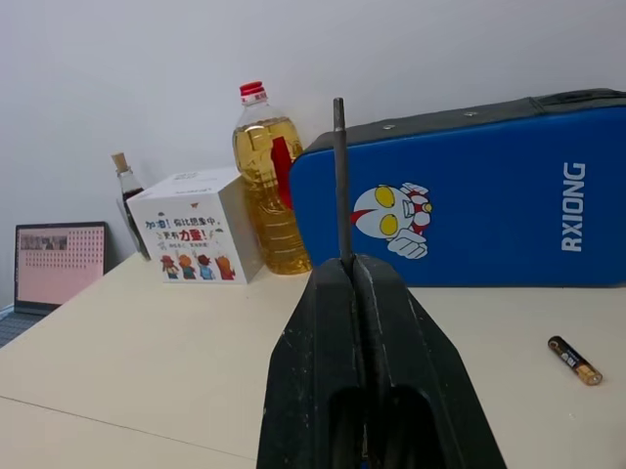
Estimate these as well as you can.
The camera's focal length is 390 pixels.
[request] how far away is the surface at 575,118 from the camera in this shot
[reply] Estimated at 35.2 cm.
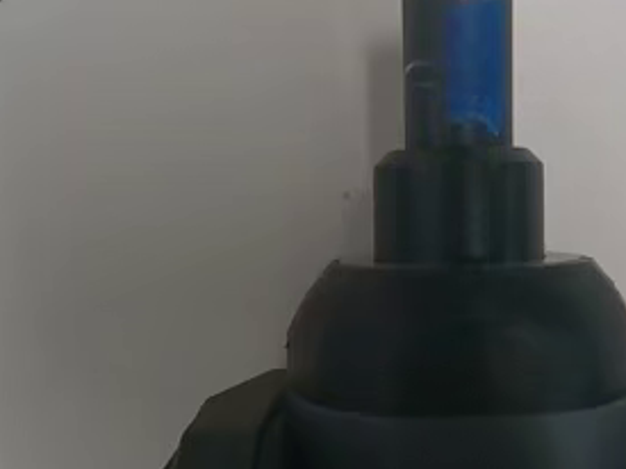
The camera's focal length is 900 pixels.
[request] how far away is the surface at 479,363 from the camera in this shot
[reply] Estimated at 7.4 cm.
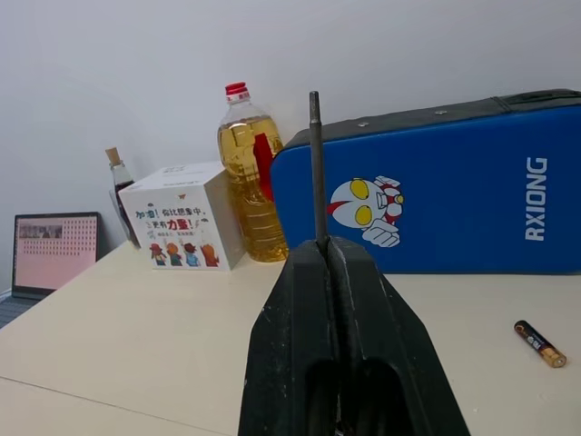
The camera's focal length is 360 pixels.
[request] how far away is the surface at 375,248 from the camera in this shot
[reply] Estimated at 46.9 cm.
